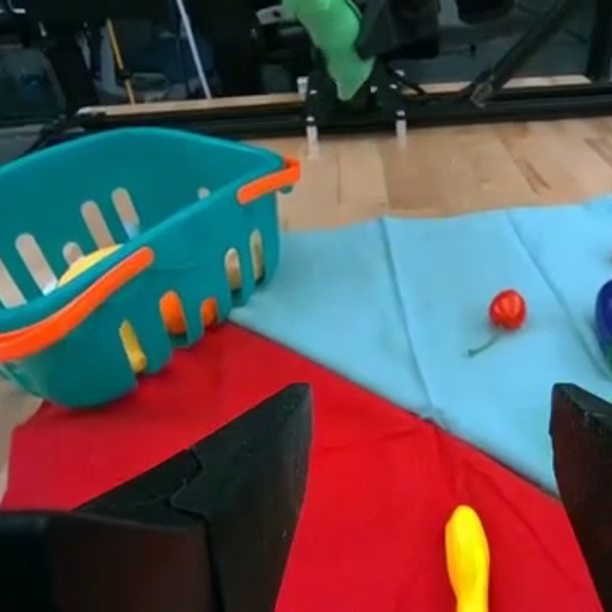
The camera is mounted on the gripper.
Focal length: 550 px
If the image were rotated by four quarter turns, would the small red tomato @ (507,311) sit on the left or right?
Right
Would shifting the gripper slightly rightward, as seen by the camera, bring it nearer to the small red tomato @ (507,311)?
Yes
